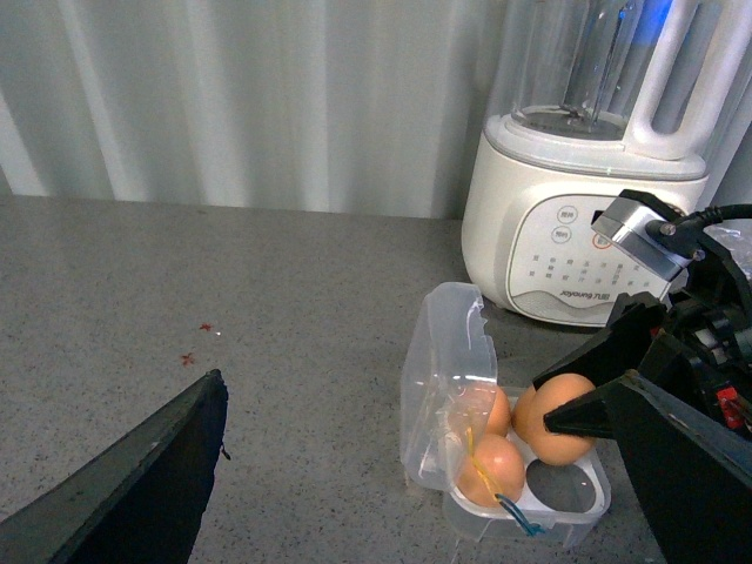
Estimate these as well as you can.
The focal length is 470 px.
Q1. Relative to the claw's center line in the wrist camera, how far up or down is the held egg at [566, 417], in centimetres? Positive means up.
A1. -13.2

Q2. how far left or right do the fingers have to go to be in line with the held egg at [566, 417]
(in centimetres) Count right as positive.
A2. 10.3

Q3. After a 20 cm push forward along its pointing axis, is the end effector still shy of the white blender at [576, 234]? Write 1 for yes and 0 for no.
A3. 1

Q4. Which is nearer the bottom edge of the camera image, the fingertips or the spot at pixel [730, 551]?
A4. the spot at pixel [730, 551]

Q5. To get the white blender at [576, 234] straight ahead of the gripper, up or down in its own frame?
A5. down

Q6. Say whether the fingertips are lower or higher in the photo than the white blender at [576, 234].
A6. lower

